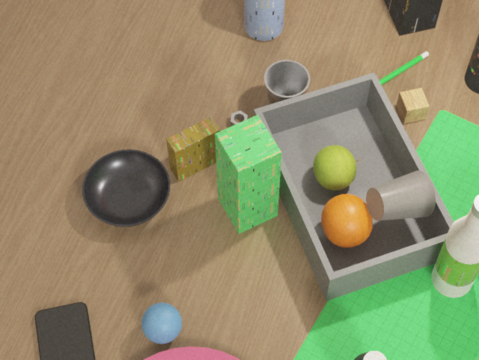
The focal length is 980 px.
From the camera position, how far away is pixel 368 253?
1.445 m

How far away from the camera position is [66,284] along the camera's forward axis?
1426mm

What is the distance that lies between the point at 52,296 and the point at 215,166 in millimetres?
320

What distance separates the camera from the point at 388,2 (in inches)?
65.41

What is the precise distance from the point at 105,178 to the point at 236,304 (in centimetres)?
28.8

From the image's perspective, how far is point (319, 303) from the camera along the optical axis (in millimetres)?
1410

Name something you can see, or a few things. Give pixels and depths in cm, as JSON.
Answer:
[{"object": "ball", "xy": [162, 322], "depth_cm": 133.8}]

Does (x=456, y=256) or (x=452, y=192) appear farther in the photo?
(x=452, y=192)

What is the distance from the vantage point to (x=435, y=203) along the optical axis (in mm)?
1408

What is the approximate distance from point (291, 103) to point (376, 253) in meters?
0.262

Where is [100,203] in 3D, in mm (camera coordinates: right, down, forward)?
(-211, 36, 1484)

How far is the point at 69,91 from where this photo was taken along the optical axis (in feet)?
5.231

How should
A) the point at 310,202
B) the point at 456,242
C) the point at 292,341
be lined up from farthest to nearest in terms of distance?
the point at 310,202 > the point at 292,341 > the point at 456,242

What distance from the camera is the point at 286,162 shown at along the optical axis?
4.996 ft

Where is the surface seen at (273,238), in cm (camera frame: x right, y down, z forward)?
(5.1, 8.8, 146.2)

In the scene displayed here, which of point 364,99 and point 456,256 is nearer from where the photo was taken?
point 456,256

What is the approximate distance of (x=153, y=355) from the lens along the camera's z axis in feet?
4.444

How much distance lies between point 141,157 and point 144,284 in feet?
0.671
